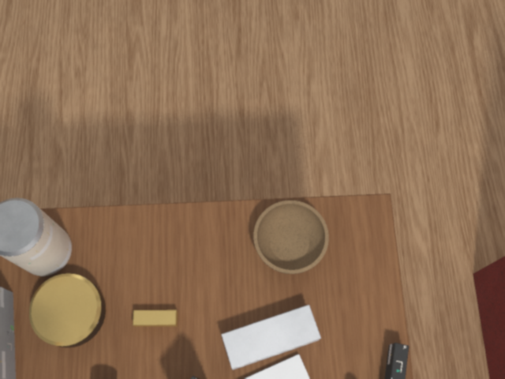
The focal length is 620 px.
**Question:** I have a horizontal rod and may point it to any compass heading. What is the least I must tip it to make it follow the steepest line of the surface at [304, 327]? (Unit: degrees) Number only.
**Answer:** 0

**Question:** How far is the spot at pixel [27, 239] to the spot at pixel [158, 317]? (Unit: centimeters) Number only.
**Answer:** 18.1

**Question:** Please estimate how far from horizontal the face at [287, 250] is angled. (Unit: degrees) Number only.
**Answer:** 0

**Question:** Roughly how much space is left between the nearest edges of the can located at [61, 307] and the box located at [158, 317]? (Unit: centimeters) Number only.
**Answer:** 3.6

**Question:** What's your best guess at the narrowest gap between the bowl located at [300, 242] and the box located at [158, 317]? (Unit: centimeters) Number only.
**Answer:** 11.9

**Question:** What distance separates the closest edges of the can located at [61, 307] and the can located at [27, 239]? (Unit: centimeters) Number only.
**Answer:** 1.1

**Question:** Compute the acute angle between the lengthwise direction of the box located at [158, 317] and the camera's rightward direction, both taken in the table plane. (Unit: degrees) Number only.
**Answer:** 0

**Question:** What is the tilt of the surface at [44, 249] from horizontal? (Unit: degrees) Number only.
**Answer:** 90

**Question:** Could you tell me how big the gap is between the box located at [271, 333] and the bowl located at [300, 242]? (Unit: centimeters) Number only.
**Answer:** 4.0

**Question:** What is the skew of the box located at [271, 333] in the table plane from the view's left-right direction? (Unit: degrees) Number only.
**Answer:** 18

